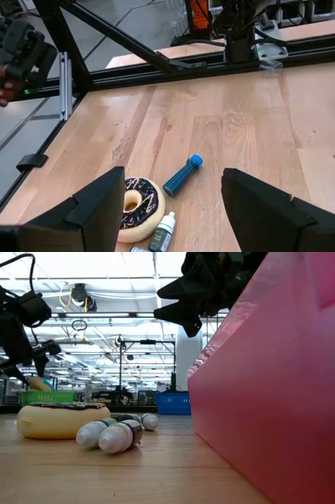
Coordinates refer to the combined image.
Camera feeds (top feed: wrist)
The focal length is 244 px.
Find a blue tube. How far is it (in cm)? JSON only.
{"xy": [183, 174], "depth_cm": 31.1}
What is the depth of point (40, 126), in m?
2.222
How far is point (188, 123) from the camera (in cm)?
40.8
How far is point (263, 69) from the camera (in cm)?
46.1
